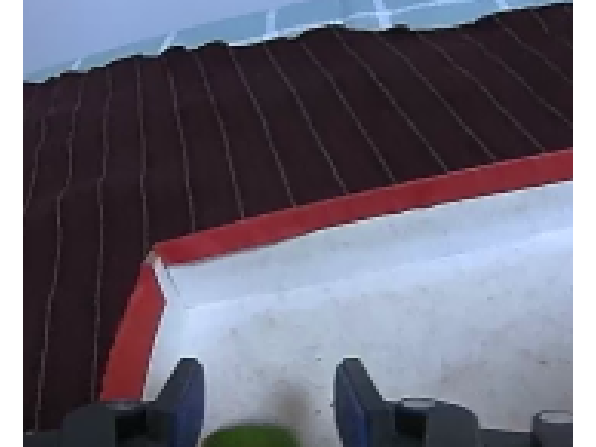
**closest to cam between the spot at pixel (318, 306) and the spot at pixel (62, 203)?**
the spot at pixel (318, 306)

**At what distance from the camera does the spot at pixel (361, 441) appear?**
11.0 cm

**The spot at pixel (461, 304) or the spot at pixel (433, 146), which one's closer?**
the spot at pixel (461, 304)

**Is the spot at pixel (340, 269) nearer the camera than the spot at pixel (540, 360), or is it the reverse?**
the spot at pixel (540, 360)

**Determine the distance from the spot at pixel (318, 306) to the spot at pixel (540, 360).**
8.6 cm

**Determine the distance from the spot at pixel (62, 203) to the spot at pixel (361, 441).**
28.5 cm

